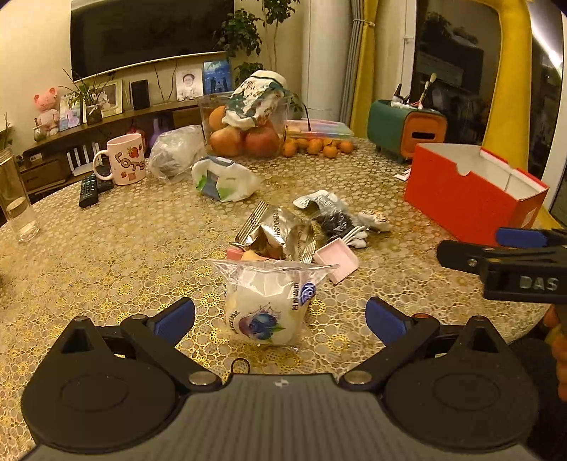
Prompt: Along the viewing direction, how far away is the spot at column 392, row 46, in centimeters?
Response: 126.8 centimetres

Prompt: From the spot at column 313, row 128, how far is the spot at column 195, row 187, in centimeters?
Response: 36.0 centimetres

Prompt: Could you estimate how far the spot at column 201, row 342 is from the camera, in centimeters?
Response: 21.9 centimetres

Prompt: What's the depth of the spot at column 432, row 215 in this frame, in centimeters?
Response: 39.3 centimetres

Prompt: What's the distance from my viewpoint to the spot at column 120, row 61, in centimeters?
Response: 127.6 centimetres

Prompt: Report the point-to-point distance between the spot at column 392, row 46 and the spot at column 120, row 61. In centimeters, please.
Response: 181.6 centimetres

Prompt: How far is the spot at column 183, row 179 from me, looking through this camera, in centimeters?
Response: 49.6 centimetres

